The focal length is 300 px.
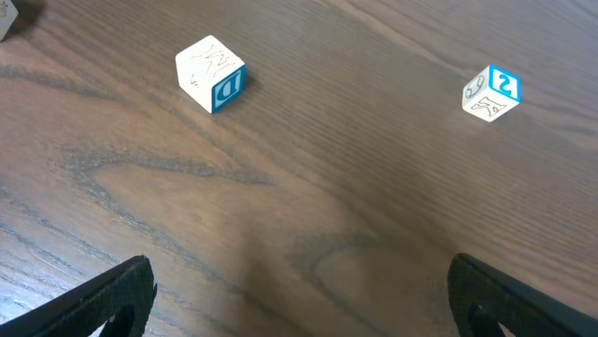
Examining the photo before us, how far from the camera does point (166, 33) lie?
219 millimetres

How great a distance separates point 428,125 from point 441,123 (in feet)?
0.05

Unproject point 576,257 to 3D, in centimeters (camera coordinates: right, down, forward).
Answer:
(21.2, 6.9, 22.7)

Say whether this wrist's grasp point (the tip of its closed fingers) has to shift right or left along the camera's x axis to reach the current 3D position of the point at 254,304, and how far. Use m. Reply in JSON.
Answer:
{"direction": "left", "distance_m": 0.022}

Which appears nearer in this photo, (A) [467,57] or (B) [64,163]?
(B) [64,163]

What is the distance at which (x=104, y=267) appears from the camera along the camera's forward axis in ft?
0.50

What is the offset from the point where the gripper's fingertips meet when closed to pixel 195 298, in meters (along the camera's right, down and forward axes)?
(-0.052, 0.033, 0.062)

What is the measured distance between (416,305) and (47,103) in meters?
0.25

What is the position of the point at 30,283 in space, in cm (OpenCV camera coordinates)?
(-12.6, 5.5, 14.2)

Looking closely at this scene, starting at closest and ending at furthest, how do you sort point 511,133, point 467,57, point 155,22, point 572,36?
point 155,22
point 511,133
point 467,57
point 572,36

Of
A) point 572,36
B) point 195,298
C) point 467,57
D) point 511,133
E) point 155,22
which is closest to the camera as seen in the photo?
point 195,298

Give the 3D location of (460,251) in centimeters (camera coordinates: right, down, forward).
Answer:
(11.2, 5.7, 20.5)

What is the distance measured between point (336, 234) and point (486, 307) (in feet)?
0.39

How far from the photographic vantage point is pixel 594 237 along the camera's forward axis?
240mm

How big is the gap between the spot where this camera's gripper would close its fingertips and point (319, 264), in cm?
8.8

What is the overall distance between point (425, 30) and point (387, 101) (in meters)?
0.11

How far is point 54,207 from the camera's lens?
15.7cm

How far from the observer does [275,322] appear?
0.528ft

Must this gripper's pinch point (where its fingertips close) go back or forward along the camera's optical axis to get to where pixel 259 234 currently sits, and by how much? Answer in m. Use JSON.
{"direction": "forward", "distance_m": 0.083}

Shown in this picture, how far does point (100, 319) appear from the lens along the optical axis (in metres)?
0.07

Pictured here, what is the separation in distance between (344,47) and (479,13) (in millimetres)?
192

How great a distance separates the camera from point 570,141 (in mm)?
281

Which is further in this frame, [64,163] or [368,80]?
[368,80]

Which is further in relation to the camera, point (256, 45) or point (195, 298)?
point (256, 45)

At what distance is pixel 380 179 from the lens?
0.21 m

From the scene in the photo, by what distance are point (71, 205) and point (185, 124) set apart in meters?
0.08

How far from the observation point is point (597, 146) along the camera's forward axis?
0.945 ft
